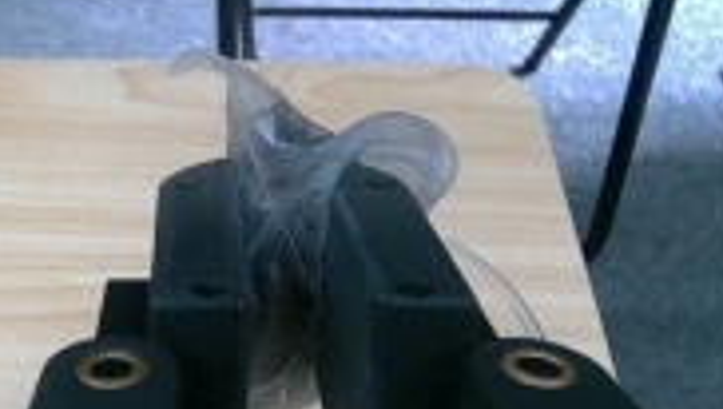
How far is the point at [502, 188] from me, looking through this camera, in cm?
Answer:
~32.5 cm
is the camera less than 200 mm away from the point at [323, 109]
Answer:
no
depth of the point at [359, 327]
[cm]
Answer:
~8.2 cm
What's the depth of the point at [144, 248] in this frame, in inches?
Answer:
~11.5 in
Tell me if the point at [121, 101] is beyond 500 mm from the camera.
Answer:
no
